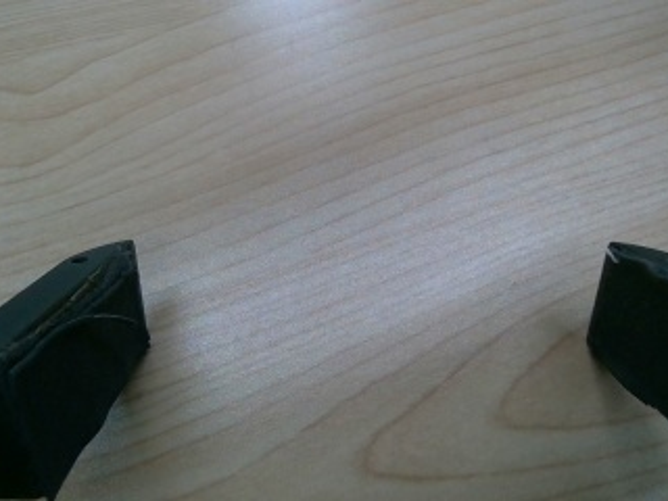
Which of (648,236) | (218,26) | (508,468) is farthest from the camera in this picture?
(218,26)

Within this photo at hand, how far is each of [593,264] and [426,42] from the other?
0.249 feet

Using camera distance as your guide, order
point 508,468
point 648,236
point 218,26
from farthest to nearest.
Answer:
point 218,26 > point 648,236 > point 508,468

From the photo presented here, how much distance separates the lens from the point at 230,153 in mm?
114

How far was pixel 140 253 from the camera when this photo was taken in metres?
0.10

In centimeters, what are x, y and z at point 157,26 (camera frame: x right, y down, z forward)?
(-5.2, -6.7, 13.2)

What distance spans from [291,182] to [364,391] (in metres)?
0.05

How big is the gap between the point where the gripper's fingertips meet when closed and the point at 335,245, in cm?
1.0

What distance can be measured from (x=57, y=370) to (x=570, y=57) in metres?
0.14

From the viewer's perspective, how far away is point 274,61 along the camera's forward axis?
0.13m

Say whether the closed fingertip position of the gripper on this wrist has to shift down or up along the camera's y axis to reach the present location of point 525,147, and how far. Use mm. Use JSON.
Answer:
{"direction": "up", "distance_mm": 29}

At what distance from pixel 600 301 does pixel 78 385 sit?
86mm

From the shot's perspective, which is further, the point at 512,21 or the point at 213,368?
the point at 512,21

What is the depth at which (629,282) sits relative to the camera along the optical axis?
7.2 centimetres

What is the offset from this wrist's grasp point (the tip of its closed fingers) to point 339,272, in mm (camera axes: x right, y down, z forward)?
(-5, 3, -10)

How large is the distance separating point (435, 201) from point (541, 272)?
1.14 inches

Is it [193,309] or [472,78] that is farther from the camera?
[472,78]

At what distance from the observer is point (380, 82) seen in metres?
0.12

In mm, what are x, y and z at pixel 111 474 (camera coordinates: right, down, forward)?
(-42, 43, 84)

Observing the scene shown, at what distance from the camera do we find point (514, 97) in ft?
0.41

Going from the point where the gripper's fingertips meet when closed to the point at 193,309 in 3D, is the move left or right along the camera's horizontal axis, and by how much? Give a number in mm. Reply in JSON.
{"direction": "left", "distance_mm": 37}

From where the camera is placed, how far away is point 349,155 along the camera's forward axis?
115 mm

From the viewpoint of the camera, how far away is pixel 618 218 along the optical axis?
11.0 cm

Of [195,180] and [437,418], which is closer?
[437,418]

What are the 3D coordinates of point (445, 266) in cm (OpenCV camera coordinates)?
(2.5, 0.4, 10.4)

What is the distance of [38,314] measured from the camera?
5.9 cm
